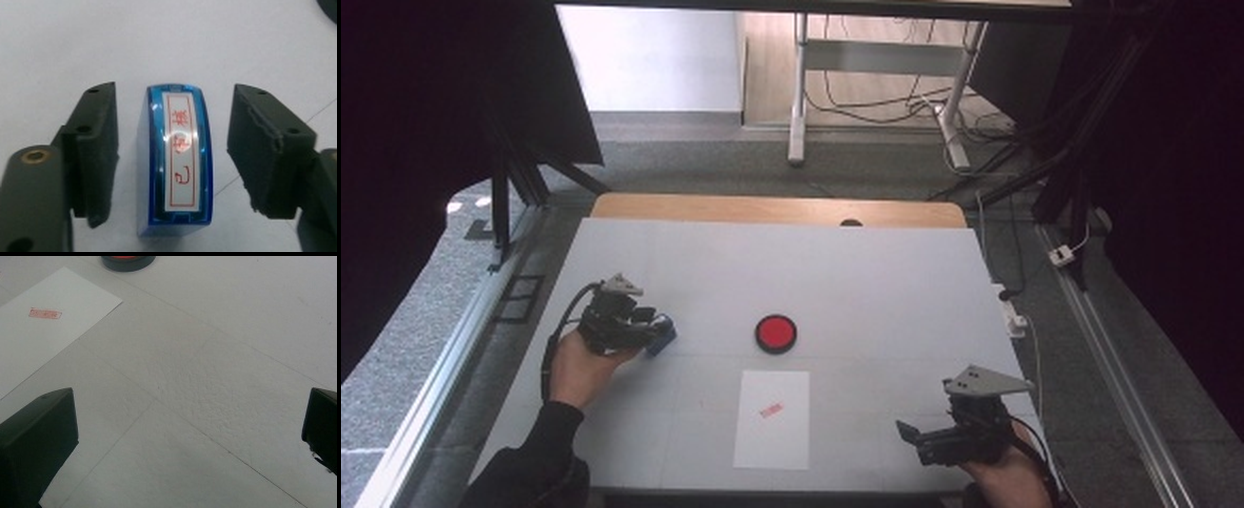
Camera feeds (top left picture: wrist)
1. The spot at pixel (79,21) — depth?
17.6 cm
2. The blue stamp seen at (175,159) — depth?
9.2 cm
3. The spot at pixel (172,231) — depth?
11.2 cm
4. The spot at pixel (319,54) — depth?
18.9 cm
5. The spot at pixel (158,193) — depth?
9.1 cm
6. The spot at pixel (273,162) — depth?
8.2 cm
